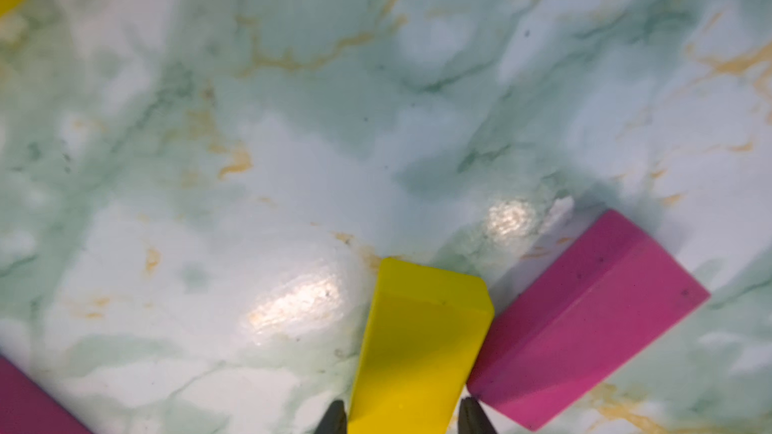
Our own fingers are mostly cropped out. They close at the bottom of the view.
[request] Where does the magenta block at x=614, y=293 sit, left or right, with respect to the gripper?
[reply] right
[request] If the end effector should aim straight at the yellow block at x=430, y=318, what in-plane move is needed in centimetres? Digits only. Count right and up as positive.
[reply] [+0.9, +3.1]
[request] If I want the jaws centered on the magenta block at x=614, y=293 vertically in the wrist view, how far up or down do I go in centimetres? Digits only. Positive means up.
[reply] +3.7
[request] Along the tool's pointing axis, how far past the tip is the magenta block at x=614, y=293 in centimetres? Digits only.
[reply] 0.6
